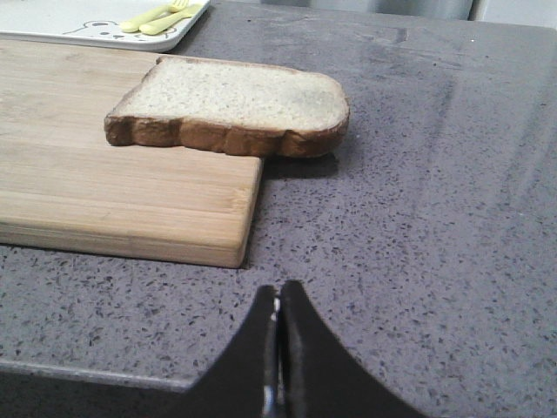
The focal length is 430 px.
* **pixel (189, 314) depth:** 173 mm
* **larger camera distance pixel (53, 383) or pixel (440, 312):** Pixel (440, 312)
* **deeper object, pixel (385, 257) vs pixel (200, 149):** Pixel (200, 149)
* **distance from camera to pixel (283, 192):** 249 mm
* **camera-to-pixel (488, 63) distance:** 486 mm
